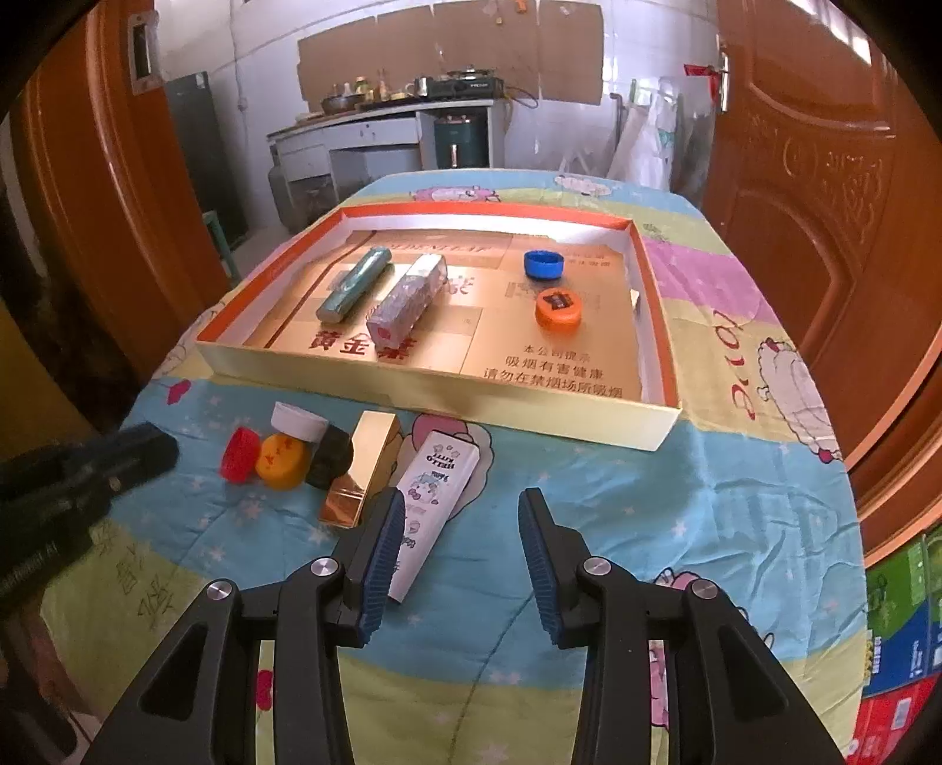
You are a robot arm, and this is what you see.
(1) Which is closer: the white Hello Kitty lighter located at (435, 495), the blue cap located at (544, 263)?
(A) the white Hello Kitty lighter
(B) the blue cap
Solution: A
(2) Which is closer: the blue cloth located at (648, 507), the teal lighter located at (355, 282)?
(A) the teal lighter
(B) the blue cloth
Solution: B
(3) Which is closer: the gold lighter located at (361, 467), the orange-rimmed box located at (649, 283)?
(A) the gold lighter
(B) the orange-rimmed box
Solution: A
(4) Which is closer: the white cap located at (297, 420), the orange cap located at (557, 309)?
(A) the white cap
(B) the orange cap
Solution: A
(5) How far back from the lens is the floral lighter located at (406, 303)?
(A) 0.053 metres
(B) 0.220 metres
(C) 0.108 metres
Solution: B
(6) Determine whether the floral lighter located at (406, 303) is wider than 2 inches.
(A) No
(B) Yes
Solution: A
